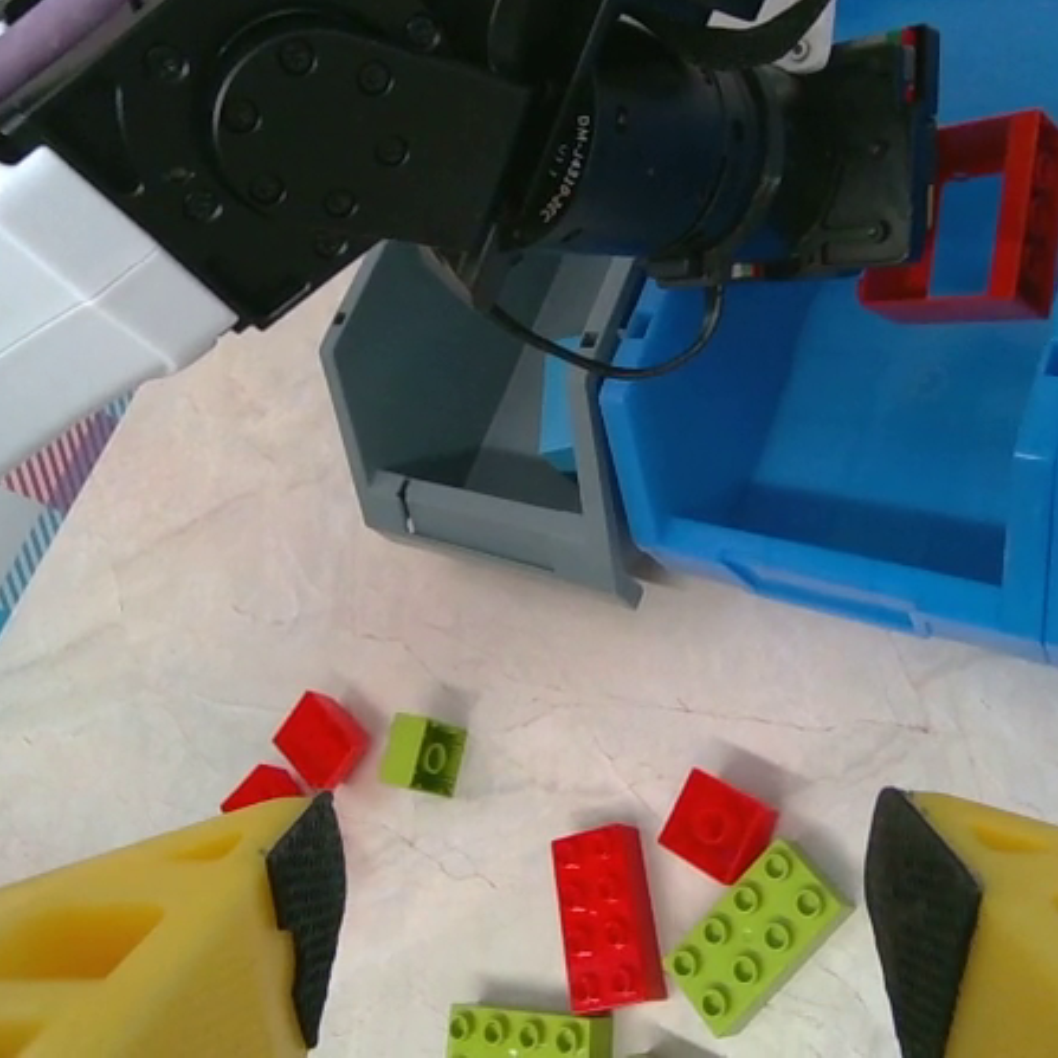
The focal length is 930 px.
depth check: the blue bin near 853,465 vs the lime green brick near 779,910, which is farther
The blue bin.
